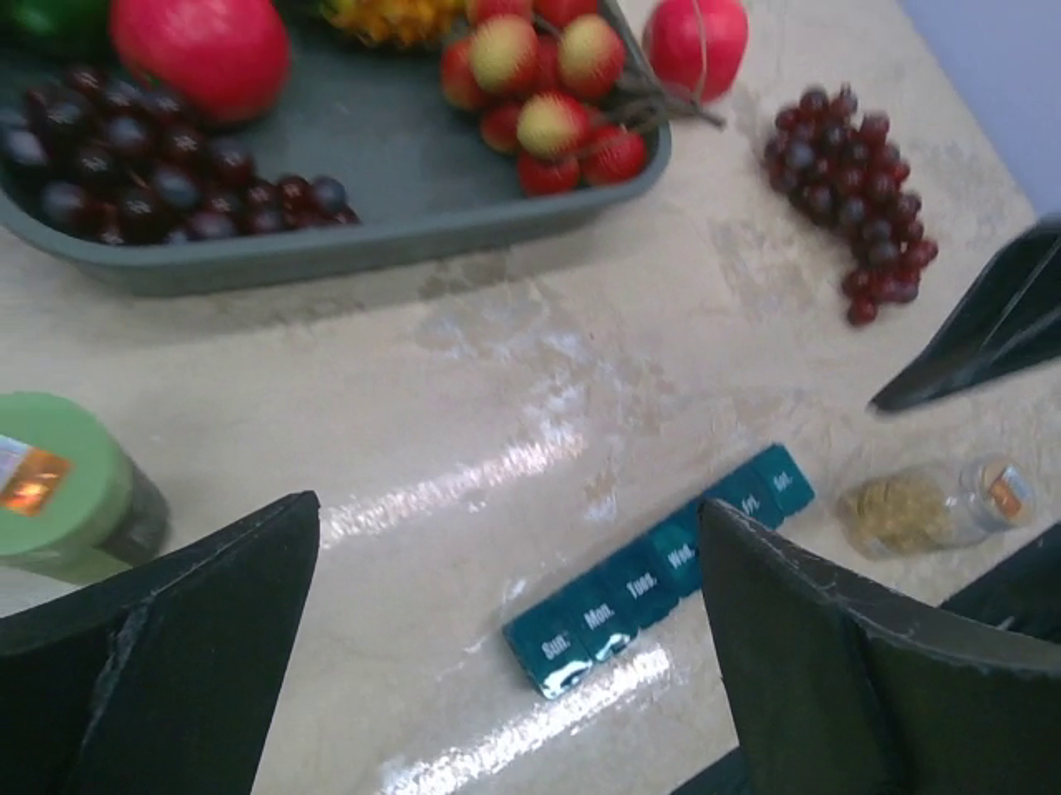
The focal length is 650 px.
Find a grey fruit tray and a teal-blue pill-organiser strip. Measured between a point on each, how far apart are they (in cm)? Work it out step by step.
Grey fruit tray: at (367, 120), depth ≈ 39.2 cm
Teal-blue pill-organiser strip: at (591, 620), depth ≈ 31.1 cm
Difference in the image plane ≈ 30.6 cm
Depth difference = 39.2 - 31.1 = 8.1 cm
Straight-line distance = √(difference in the image plane² + depth difference²) = √(30.6² + 8.1²) = 31.7 cm
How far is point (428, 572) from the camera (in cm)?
31.7
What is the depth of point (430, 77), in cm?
41.7
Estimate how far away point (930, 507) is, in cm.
35.3
